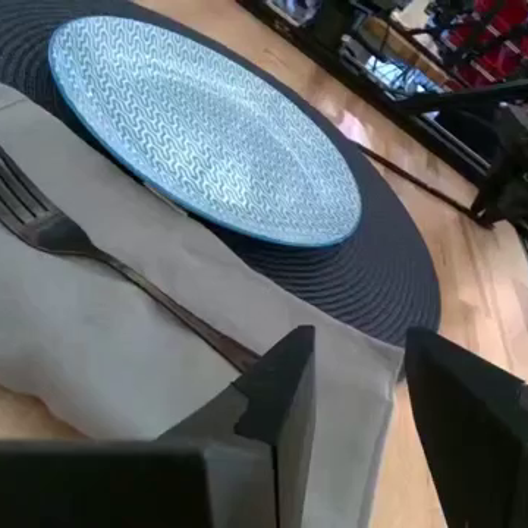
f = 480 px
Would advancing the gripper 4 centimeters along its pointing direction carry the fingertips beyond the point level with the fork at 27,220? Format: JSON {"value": false}
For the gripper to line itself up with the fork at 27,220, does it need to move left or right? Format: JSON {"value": "left"}
